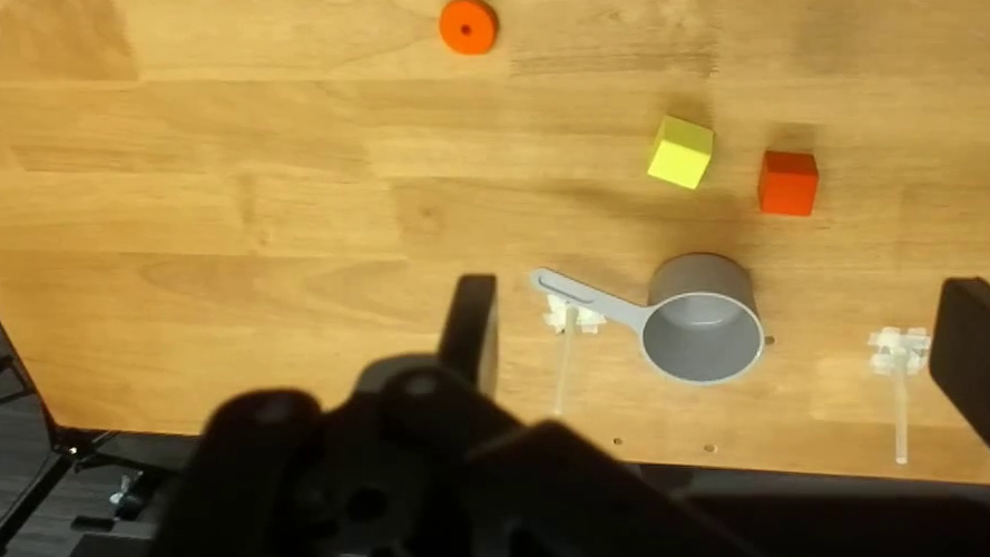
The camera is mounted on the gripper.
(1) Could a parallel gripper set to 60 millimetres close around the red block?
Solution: Yep.
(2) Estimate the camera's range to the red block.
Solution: 533 millimetres.
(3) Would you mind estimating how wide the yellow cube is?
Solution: 38 millimetres.
